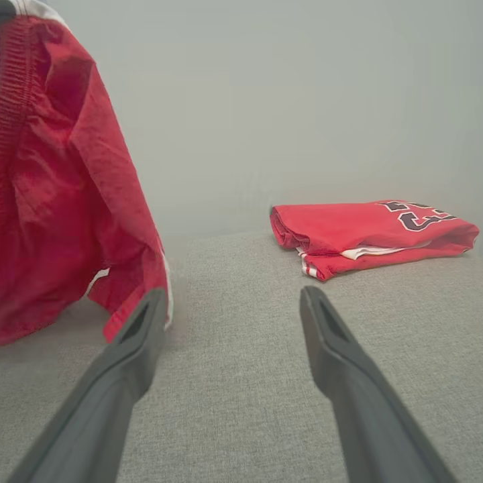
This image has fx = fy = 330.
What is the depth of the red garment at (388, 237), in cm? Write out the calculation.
True size ≈ 22.9 cm
Opposite edges: (279, 244), (478, 233)
Apparent size = √((478 - 279)² + (244 - 233)²) = 199 px
Distance from the camera = focal length × true size / apparent size = 330 × 22.9 / 199 = 38.0 cm
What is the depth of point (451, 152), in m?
0.73
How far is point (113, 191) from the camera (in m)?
0.23
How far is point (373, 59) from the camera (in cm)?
64.1
